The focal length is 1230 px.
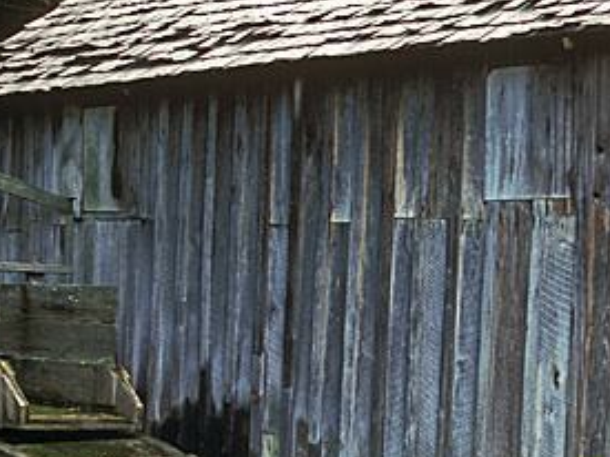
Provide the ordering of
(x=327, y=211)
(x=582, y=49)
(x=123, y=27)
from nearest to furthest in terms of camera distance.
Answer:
(x=582, y=49)
(x=327, y=211)
(x=123, y=27)

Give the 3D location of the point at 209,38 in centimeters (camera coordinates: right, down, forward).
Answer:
(-59, -120, 804)

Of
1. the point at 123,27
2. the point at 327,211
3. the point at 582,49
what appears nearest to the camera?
the point at 582,49

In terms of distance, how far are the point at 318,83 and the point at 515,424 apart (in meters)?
2.42

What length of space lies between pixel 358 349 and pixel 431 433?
699mm

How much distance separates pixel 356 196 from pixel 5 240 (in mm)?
3434

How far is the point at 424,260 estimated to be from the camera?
6706 mm

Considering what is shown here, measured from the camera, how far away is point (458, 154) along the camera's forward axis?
6.62m

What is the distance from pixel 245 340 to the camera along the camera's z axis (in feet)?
25.0

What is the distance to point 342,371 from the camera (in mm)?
7044

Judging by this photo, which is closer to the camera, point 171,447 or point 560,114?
point 560,114

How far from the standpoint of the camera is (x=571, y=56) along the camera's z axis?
620 centimetres

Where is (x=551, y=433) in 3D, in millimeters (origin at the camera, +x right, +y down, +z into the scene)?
(1237, 1033, 6041)

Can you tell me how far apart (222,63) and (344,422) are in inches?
89.0

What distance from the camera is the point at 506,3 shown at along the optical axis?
21.3 feet

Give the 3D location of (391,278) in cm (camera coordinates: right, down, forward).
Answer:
(49, 28, 685)

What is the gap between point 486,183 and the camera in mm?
6476

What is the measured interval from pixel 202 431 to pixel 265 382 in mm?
651

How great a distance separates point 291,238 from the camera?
742 centimetres

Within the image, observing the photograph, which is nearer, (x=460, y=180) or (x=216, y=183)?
(x=460, y=180)

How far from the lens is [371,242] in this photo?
22.9ft

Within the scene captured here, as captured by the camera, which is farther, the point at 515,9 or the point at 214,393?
the point at 214,393

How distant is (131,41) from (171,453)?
2976 millimetres
